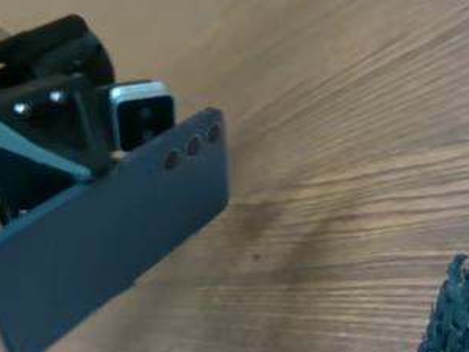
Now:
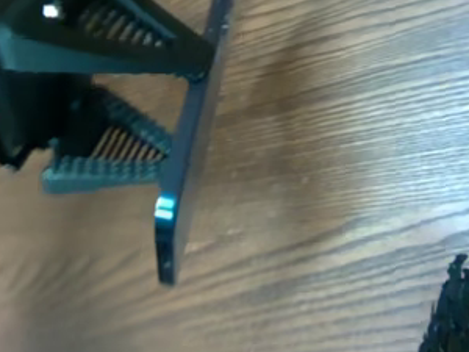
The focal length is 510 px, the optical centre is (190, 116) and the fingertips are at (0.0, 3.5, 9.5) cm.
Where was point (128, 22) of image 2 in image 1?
[76, 131]
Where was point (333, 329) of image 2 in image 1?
out of view
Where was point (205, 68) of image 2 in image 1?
[96, 174]
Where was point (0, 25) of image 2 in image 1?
out of view
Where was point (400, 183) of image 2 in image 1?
out of view
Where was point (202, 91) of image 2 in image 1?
[90, 191]
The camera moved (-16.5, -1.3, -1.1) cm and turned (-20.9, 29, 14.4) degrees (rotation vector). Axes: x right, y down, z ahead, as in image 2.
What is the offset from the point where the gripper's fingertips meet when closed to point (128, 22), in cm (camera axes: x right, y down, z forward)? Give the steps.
Same point in image 1: (76, 131)
Lens distortion: small
Corrected for the turn = (76, 131) rotated by (20.9, -29, -14.4) degrees = (-298, -9)
Parallax in x = -298 - 128 = -426 px
Pixels from centre = -298 - 190 = -488 px
Depth = (focal length × move right - pixels from centre × move ahead) / parallax = (510 × (-16.5) - (-488) × (-1.1)) / (-426) = (-8415 - 536.8) / (-426) = -8951.8 / (-426) = 21.0 cm
Right of the camera = (x - centre x) × depth / focal length = (128 - 190) × 21.0 / 510 = -2.6 cm
Down from the camera = (y - centre y) × depth / focal length = (22 - 116) × 21.0 / 510 = -3.9 cm
From the fingertips = (right, down, depth) - fingertips = (-2.6, -3.9, 21.0) - (0.0, 3.5, 9.5) = (-2.6, -7.4, 11.5) cm
Between the fingers? no
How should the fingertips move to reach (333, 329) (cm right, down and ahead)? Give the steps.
Same point in image 1: out of view, so can't triangulate
Depth ≈ 32.2 cm
Right of the camera = (x - centre x) × depth / focal length = (333 - 190) × 32.2 / 510 = 9.0 cm
Down from the camera = (y - centre y) × depth / focal length = (329 - 116) × 32.2 / 510 = 13.4 cm
From the fingertips = (right, down, depth) - fingertips = (9.0, 13.4, 32.2) - (0.0, 3.5, 9.5) = (9.0, 9.9, 22.7) cm
Between the fingers? no
